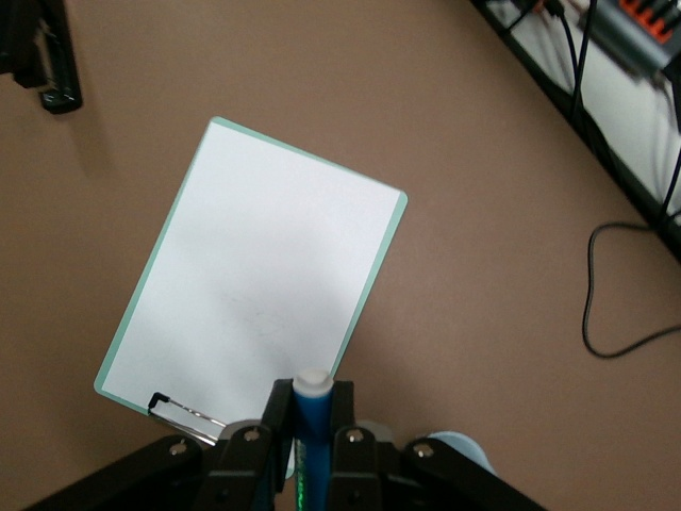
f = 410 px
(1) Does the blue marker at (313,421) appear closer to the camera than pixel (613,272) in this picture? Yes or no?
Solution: Yes
